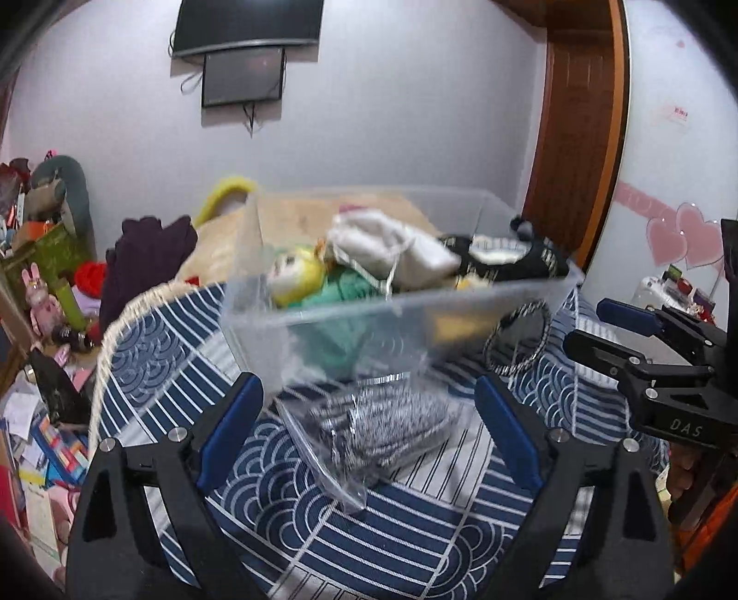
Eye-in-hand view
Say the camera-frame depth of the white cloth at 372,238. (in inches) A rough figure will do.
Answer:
The camera is 8in from the white cloth at 372,238.
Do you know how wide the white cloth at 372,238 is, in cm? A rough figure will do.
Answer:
Best guess: 4cm.
